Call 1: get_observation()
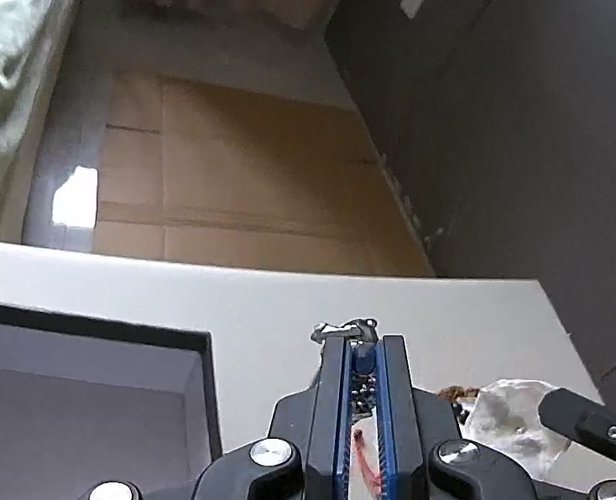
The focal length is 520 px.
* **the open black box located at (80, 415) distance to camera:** 21.6 cm
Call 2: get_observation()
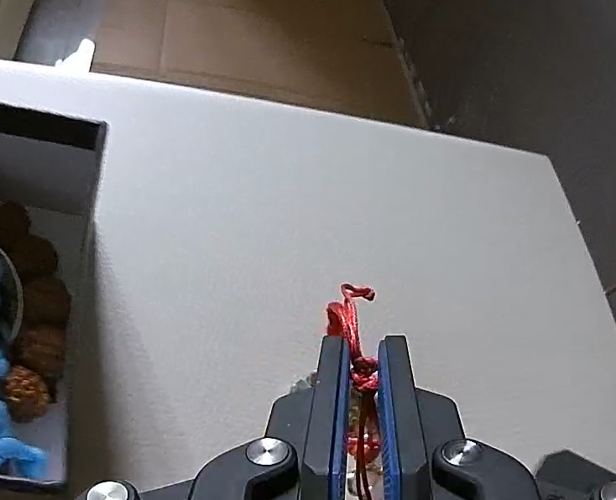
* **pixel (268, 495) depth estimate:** 7.8 cm
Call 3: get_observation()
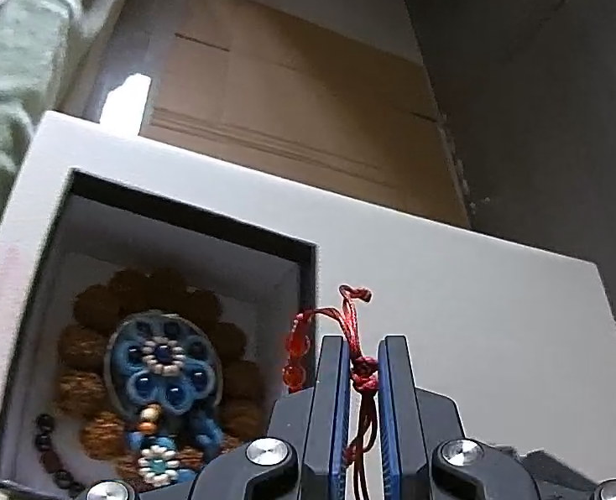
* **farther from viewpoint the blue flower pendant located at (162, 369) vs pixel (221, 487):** The blue flower pendant located at (162, 369)
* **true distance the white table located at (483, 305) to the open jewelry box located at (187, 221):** 20.5 cm
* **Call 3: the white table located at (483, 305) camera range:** 31.8 cm
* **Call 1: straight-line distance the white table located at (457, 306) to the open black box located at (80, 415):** 26.2 cm
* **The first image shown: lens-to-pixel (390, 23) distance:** 128.0 cm
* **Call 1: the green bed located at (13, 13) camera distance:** 42.9 cm
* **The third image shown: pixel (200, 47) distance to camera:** 99.4 cm
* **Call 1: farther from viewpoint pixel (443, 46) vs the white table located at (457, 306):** Pixel (443, 46)
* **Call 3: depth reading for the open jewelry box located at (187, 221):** 19.6 cm
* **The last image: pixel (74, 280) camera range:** 18.8 cm
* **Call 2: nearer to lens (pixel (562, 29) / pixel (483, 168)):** Pixel (483, 168)
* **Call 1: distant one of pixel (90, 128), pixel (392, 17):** Pixel (392, 17)
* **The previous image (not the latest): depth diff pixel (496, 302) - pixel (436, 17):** -75.6 cm
